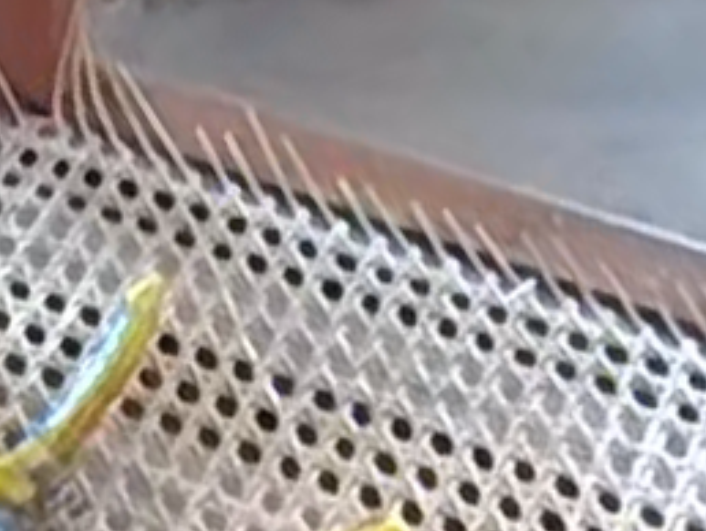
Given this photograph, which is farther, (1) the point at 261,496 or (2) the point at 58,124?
(2) the point at 58,124

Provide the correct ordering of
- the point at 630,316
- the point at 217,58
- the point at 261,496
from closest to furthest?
the point at 261,496 < the point at 630,316 < the point at 217,58

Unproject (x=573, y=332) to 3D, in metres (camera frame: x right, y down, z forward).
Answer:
(0.080, 0.025, 0.609)

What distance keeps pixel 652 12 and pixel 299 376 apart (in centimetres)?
96.0

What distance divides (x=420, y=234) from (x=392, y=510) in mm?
123

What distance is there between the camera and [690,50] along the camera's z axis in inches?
56.79

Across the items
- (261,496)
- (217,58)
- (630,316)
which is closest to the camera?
(261,496)

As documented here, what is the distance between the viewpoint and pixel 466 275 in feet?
2.036

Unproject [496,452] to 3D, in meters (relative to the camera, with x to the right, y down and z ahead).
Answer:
(0.049, 0.065, 0.568)

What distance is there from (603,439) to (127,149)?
0.713 feet

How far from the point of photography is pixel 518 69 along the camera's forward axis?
147.2 cm

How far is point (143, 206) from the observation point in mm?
631

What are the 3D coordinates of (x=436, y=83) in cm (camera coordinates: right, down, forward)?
(7.0, -15.6, 143.5)

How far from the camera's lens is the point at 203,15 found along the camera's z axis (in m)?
1.367

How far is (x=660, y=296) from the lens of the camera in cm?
62.2

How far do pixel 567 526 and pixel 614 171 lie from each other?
88.8cm

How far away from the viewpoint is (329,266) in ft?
2.034

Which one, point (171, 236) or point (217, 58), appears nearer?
point (171, 236)

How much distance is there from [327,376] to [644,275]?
131 mm

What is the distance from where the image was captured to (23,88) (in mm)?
648

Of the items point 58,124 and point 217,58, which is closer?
point 58,124

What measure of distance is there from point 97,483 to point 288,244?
0.426 ft

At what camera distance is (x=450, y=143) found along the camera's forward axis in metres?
1.436
